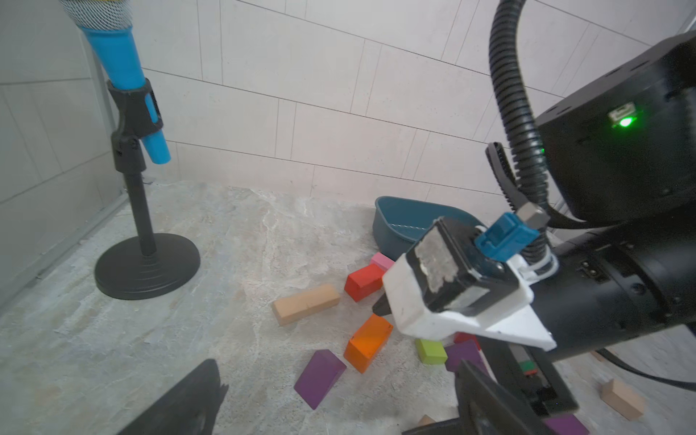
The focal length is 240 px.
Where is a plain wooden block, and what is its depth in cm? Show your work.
Pixel: (293, 307)
Edge pixels: (275, 314), (337, 291)
Span in the image = sqrt((337 - 275)^2 + (314 - 291)^2) = 66 px
True span: about 9.2 cm
Depth = focal length * true span / span in the image = 240 * 9.2 / 66 = 33.5 cm
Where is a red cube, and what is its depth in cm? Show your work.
Pixel: (363, 283)
Edge pixels: (358, 270), (371, 293)
Span in the image = sqrt((371 - 358)^2 + (293 - 270)^2) = 26 px
True span: about 4.1 cm
Depth = focal length * true span / span in the image = 240 * 4.1 / 26 = 37.8 cm
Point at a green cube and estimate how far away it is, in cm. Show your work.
Pixel: (431, 351)
Edge pixels: (418, 351), (445, 351)
Span in the image = 445 - 418 = 27 px
True span: about 3.5 cm
Depth = focal length * true span / span in the image = 240 * 3.5 / 27 = 31.1 cm
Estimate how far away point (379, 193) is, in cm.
72.1
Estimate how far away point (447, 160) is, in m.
0.715
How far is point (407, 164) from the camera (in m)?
0.694
